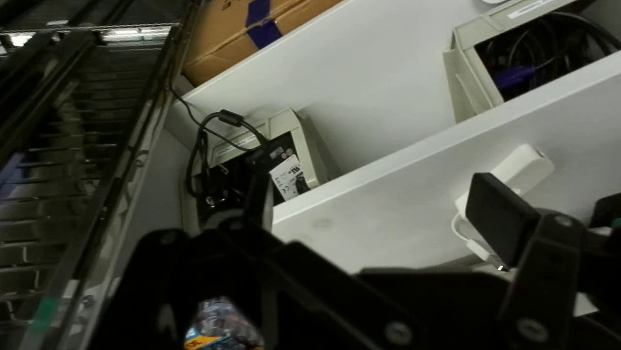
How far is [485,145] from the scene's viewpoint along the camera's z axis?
0.848 ft

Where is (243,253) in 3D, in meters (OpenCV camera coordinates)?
(-0.019, 0.022, 0.100)

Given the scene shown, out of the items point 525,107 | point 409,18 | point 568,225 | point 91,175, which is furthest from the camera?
point 409,18

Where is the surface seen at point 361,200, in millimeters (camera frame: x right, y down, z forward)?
(40, 19, 283)

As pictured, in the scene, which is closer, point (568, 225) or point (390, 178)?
point (568, 225)

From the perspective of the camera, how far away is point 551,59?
0.454 meters

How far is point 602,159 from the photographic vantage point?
27.9 cm

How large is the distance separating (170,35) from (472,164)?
572mm

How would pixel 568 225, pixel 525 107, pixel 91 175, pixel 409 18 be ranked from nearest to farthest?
pixel 568 225, pixel 525 107, pixel 91 175, pixel 409 18

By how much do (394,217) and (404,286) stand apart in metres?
0.215

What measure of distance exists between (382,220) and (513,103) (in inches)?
5.15

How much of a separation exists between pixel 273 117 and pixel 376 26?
0.652ft

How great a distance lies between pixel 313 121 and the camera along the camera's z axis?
0.605 m

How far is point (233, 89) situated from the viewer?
22.15 inches

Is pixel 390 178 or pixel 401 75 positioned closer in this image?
pixel 390 178

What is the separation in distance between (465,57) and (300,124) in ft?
0.754

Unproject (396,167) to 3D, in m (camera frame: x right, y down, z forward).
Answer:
(0.064, -0.006, 0.267)

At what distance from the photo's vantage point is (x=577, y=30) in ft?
1.453

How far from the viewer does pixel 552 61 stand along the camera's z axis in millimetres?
457

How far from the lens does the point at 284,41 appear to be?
51.9 cm

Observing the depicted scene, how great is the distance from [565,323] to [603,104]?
243 mm

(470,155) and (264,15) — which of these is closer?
(470,155)

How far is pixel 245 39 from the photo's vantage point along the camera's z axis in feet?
1.990
